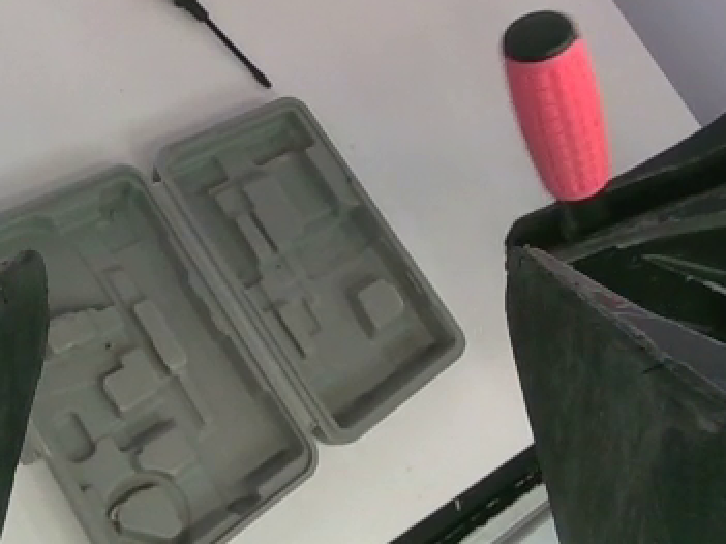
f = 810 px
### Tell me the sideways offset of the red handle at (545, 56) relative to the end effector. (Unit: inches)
About 2.6 in to the right.

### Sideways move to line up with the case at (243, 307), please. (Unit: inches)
It comes to 0.9 in to the left.

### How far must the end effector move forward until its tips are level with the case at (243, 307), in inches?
Approx. 6.0 in.

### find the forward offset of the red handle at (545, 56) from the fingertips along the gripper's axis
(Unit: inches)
Roughly 2.5 in.

